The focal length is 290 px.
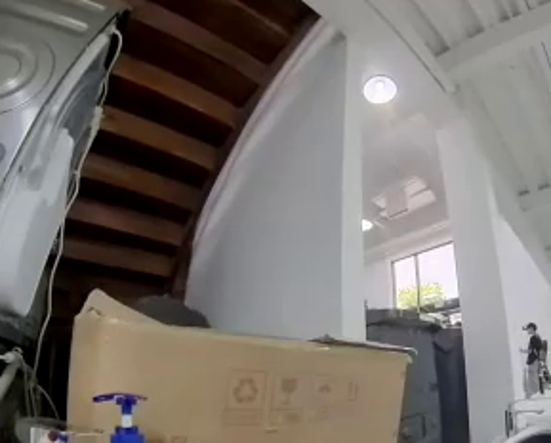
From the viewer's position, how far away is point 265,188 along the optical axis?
5.071 feet

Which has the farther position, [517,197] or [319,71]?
[517,197]

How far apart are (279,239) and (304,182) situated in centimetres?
25.1

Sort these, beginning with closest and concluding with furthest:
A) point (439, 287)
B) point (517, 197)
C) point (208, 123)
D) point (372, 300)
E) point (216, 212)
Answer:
point (208, 123) < point (216, 212) < point (517, 197) < point (439, 287) < point (372, 300)

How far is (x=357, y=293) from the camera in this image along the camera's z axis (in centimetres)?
81.8

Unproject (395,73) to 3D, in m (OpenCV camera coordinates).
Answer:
(0.617, -0.891, 1.583)

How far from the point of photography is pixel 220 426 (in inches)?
11.75

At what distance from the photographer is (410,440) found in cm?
80.8

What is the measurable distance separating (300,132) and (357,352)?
1199 millimetres

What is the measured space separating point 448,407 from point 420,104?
1836 mm

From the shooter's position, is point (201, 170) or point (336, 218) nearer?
point (336, 218)

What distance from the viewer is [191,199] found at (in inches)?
79.02

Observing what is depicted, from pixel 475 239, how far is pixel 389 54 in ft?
3.687

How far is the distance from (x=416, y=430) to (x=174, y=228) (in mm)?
1924

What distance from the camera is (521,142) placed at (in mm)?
1958

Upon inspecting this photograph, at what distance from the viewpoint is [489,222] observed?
4.118 feet

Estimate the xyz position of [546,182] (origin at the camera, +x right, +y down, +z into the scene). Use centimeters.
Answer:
(267.3, -63.0, 220.5)

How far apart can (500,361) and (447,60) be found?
1806mm

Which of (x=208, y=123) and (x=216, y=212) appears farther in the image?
(x=216, y=212)

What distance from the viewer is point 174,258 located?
2215 millimetres

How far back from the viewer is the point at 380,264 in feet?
13.865

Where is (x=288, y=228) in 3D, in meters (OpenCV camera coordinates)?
(0.051, 0.025, 1.192)

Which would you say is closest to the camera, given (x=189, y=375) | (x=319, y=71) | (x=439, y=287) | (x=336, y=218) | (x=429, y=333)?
(x=189, y=375)
